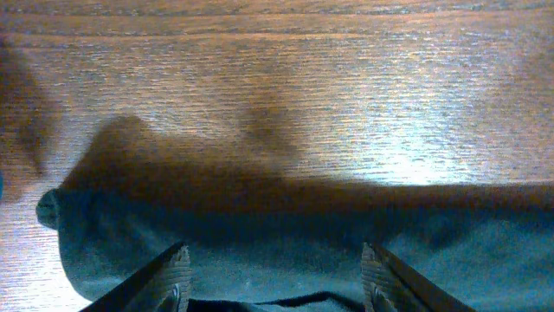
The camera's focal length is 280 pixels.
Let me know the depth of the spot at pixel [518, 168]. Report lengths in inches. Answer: ~4.7 in
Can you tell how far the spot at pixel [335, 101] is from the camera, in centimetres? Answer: ~10.6 cm
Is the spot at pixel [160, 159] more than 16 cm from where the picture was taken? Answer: no
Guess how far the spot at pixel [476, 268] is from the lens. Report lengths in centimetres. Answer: ~11.6 cm
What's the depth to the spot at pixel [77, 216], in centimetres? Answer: ~10.3 cm
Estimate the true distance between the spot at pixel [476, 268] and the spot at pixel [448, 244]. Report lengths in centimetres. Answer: ~1.8 cm
